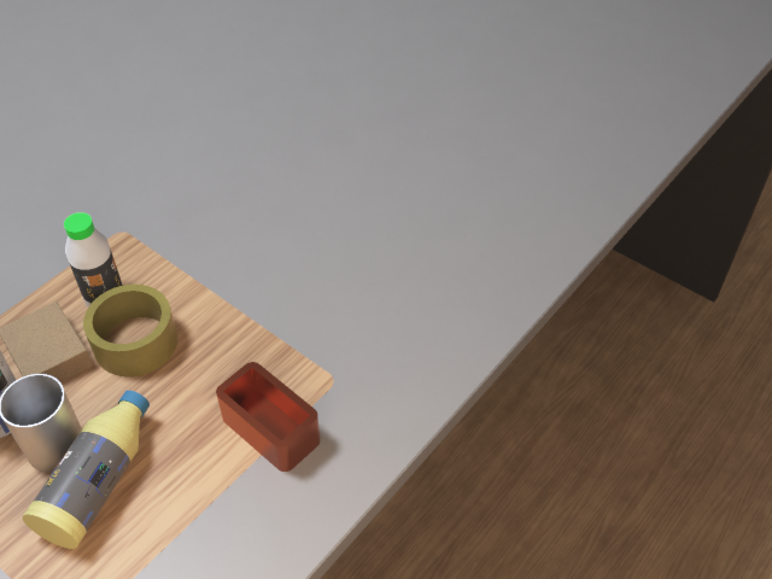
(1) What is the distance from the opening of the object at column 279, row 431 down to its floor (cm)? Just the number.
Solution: 4
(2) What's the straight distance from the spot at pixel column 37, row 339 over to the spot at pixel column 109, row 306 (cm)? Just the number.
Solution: 8
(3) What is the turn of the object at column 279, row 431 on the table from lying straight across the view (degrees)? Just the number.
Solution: 43
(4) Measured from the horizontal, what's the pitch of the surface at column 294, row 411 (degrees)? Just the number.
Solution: 89
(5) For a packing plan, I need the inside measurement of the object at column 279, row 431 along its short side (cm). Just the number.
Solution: 4
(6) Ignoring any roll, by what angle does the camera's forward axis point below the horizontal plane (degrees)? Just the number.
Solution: 50
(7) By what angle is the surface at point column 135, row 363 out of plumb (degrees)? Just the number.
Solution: 0
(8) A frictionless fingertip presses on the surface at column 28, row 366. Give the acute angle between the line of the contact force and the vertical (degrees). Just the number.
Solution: 0
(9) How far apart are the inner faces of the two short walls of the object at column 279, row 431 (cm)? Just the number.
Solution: 9
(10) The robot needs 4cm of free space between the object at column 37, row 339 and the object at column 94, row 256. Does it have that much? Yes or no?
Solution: No.
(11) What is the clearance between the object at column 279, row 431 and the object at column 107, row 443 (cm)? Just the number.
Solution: 7
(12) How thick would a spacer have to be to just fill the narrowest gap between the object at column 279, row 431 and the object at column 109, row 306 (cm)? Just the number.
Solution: 10
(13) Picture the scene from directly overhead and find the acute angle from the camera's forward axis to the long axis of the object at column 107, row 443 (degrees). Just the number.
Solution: 21
